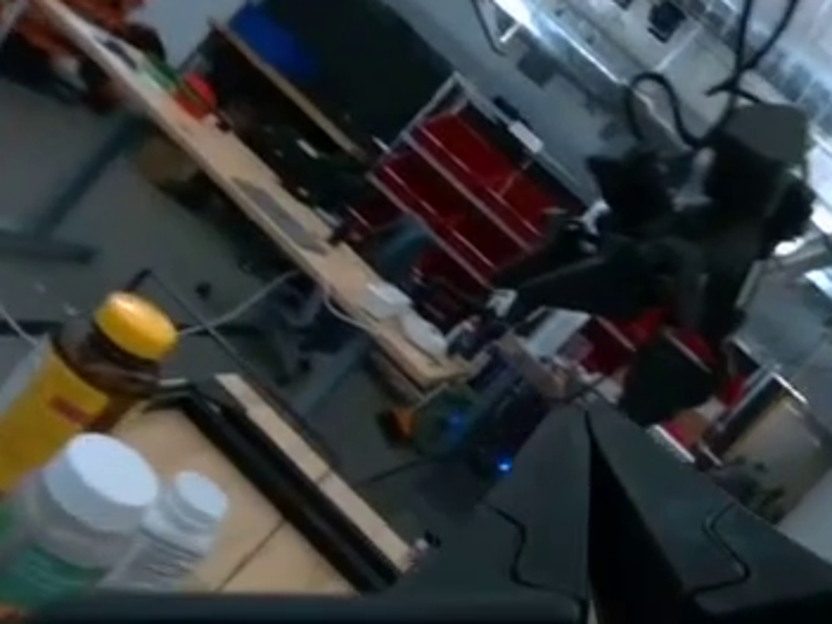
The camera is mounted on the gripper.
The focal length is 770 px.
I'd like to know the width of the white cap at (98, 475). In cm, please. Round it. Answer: Around 5cm across.
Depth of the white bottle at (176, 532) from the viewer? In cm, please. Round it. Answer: It's roughly 46cm from the lens.
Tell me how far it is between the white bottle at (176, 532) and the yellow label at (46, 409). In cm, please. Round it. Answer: Approximately 11cm.
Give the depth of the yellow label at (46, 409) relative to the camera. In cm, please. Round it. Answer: Close to 46cm.
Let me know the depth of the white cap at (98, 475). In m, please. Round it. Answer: About 0.36m from the camera.
